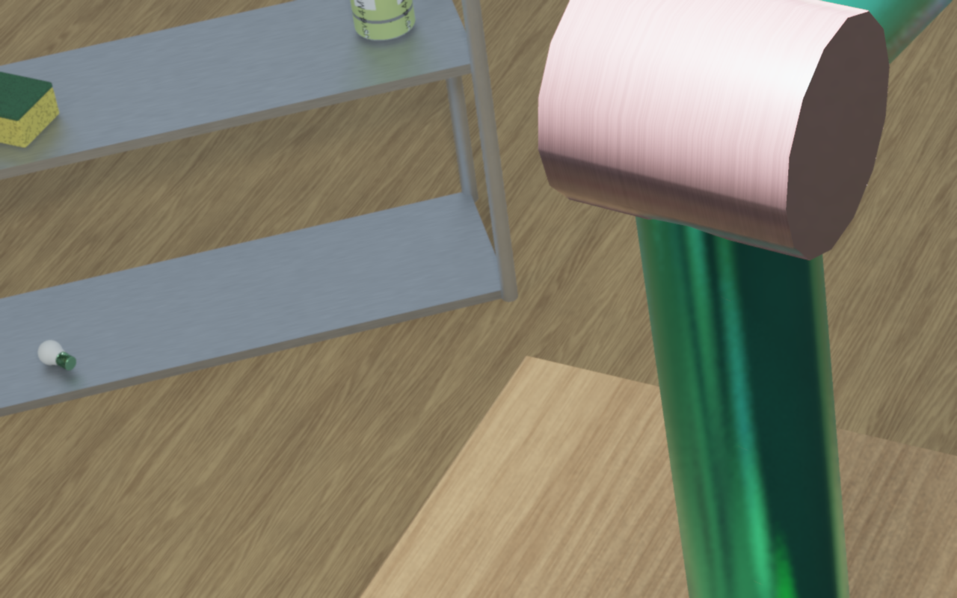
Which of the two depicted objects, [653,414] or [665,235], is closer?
[665,235]

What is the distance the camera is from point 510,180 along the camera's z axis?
3188 mm

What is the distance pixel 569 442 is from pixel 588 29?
756 millimetres

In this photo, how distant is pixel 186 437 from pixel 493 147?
458 millimetres

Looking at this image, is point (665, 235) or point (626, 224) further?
point (626, 224)

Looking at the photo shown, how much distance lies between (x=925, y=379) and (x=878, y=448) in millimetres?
1151

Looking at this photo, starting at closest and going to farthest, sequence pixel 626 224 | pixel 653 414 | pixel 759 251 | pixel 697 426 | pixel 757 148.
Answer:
pixel 757 148 < pixel 759 251 < pixel 697 426 < pixel 653 414 < pixel 626 224

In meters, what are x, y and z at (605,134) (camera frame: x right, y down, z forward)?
(0.048, -0.062, 1.005)

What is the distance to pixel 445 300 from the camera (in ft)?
9.86

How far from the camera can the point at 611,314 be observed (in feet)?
9.76

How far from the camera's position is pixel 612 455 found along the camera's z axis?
5.658ft

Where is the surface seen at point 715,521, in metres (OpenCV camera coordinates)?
(0.102, 0.096, 1.145)

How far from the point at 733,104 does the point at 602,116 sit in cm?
5.3

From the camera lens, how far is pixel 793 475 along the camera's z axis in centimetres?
112.3

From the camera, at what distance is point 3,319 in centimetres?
306.7

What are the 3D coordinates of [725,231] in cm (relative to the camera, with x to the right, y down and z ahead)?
(9.4, -2.6, 101.0)

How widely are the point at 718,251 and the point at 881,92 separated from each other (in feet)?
0.29

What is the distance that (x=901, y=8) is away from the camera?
1.14m

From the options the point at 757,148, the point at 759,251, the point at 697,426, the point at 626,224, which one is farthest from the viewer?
the point at 626,224

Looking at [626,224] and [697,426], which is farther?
[626,224]

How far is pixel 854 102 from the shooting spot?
1.01m

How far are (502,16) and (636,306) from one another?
24.97 inches

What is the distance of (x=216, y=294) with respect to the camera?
3.06 meters
